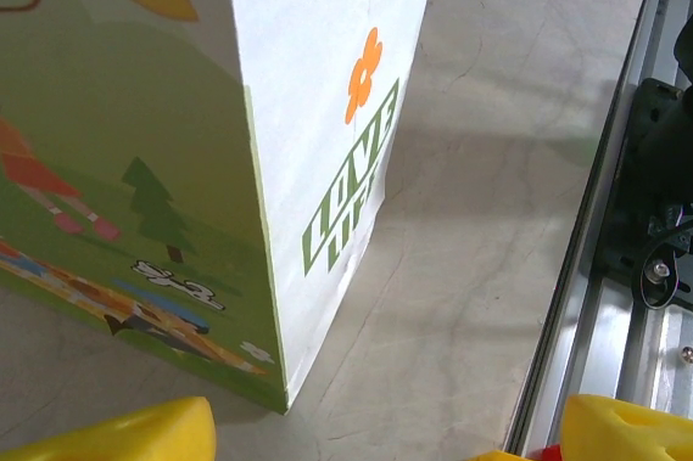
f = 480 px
Query: What left/right and up/down correction puts the bag near (183, 131) dead ahead of the jaws?
A: right: 35 mm, up: 54 mm
B: left: 35 mm, up: 54 mm
C: left: 35 mm, down: 54 mm
D: right: 35 mm, down: 54 mm
Result: B: left: 35 mm, up: 54 mm
Query: For this image, determine the depth of the bag near (183, 131).
A: 134 mm
B: 82 mm
C: 220 mm
Result: B: 82 mm
